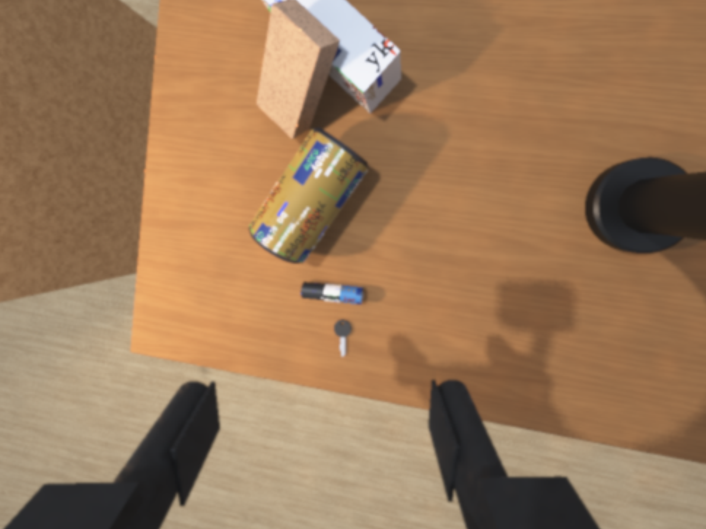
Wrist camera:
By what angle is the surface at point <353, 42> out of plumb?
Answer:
90°
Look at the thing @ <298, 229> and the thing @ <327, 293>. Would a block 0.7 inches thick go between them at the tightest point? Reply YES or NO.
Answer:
YES
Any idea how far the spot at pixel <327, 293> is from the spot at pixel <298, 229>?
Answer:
3.3 inches
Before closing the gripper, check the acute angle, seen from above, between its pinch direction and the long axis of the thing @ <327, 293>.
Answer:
4°
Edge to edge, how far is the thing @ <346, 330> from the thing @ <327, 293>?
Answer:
0.9 inches
